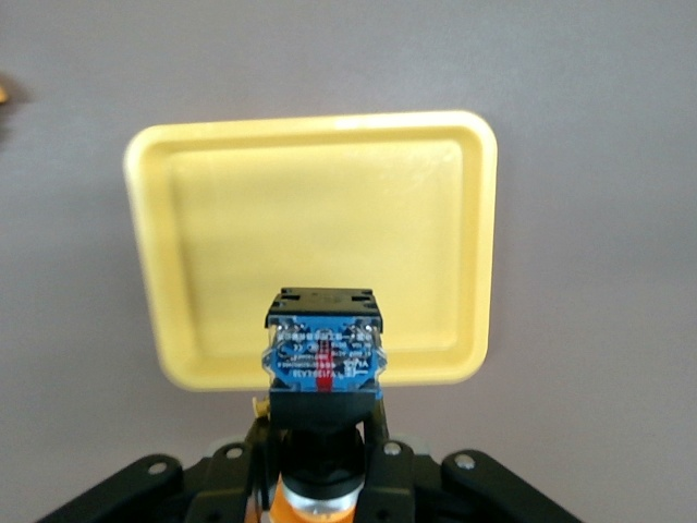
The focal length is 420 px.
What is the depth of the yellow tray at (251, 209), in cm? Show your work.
True span ≈ 33.3 cm
Edges: (141, 256), (492, 245)
Apparent span = √((492 - 141)² + (256 - 245)²) = 351 px
Distance from the camera = focal length × true span / apparent span = 420 × 33.3 / 351 = 39.8 cm
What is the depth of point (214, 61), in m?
0.38
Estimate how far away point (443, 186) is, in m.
0.40
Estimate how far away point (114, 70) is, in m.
0.38
